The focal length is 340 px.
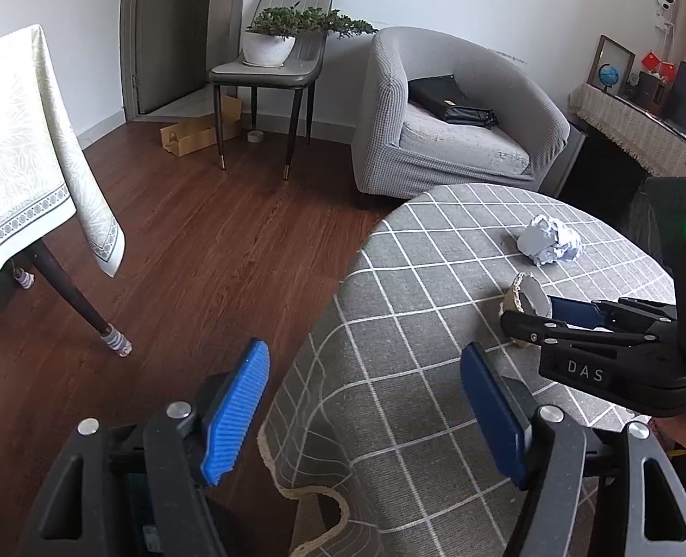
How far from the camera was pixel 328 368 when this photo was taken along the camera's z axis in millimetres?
194

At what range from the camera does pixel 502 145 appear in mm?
980

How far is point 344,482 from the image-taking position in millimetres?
243

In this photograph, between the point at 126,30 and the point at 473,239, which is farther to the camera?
the point at 126,30

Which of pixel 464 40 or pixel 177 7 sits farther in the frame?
pixel 177 7

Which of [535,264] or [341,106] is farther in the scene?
[341,106]

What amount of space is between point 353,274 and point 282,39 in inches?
48.51

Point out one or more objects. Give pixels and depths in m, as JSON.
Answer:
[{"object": "potted plant", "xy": [278, 34], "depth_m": 0.971}]

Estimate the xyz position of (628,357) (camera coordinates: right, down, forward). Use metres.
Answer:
(0.122, 0.037, 0.101)

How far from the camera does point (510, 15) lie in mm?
1019

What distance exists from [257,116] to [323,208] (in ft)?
2.63

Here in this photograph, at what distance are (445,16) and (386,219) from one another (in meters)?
1.44

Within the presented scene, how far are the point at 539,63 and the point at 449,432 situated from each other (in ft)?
5.64

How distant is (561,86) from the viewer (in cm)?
118.7

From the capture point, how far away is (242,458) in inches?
22.73

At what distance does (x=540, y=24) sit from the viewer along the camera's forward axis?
39.47 inches

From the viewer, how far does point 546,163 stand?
3.165 ft

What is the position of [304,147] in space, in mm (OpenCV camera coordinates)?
(-195, -640, 1545)
